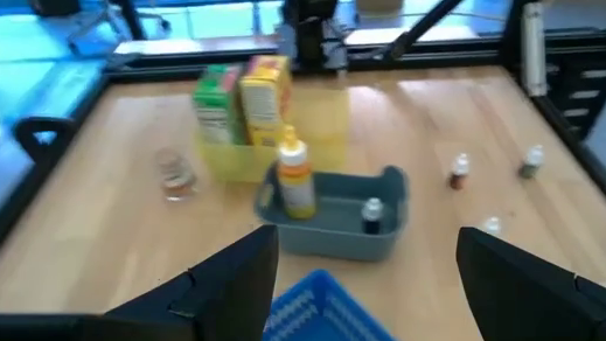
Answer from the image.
Camera-to-spot at (346, 68) range in mm? Just the number.
666
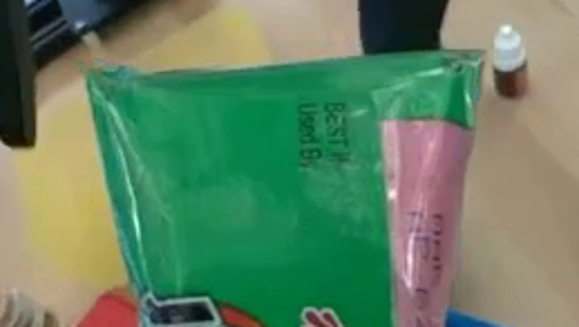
Camera-to-spot at (495, 137) range in mm? Just the number.
458
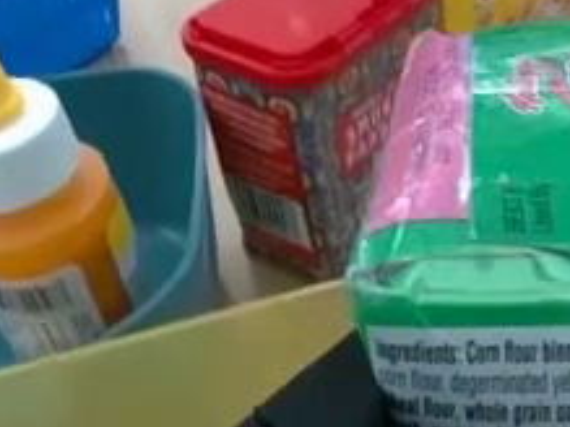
Camera-to-spot at (508, 404) range in mm? Just the number.
82
